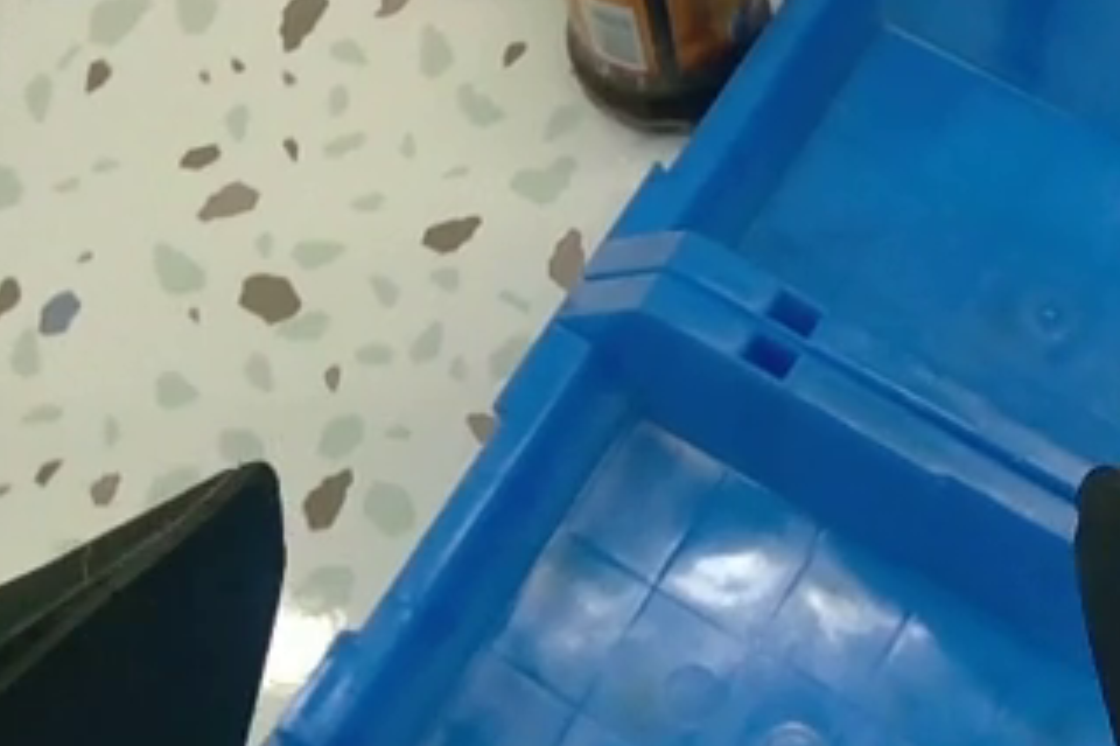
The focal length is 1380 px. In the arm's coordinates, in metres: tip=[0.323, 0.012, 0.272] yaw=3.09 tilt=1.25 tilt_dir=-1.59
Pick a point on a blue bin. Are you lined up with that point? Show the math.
Blue bin: at (1118, 166)
Spot straight below the gripper: (772, 726)
Offset right in the image ≈ 0.112 m
Offset up in the image ≈ 0.167 m
Image right, in the arm's axes = (cos(yaw), sin(yaw)) = (cos(3.09), sin(3.09)) = (-0.999, 0.052)
Image up, in the arm's axes = (-sin(yaw), cos(yaw)) = (-0.052, -0.999)
Move = offset right × image right + offset up × image up = 0.112 × (-0.999, 0.052) + 0.167 × (-0.052, -0.999) = (-0.121, -0.161) m
Goal = tip + move = (0.323, 0.012) + (-0.121, -0.161) = (0.202, -0.149) m
Distance to move = √((-0.121)² + (-0.161)²) = 0.201 m
Lined up (within 0.02 m)? 0.201 ≥ 0.02, so no
